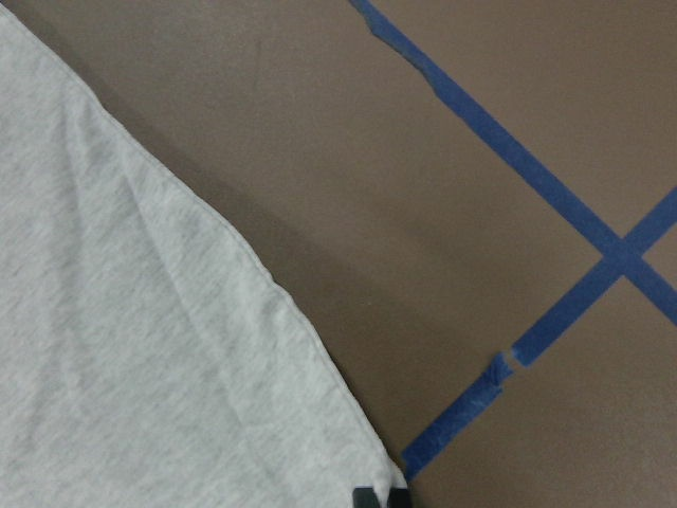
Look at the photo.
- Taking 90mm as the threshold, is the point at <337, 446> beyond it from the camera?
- yes
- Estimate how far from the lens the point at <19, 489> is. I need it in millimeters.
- 204mm
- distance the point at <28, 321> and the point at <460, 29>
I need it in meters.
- 0.231m
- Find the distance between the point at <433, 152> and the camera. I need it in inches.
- 8.3in
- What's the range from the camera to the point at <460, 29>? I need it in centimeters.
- 21.8cm
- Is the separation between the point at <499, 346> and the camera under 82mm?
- no
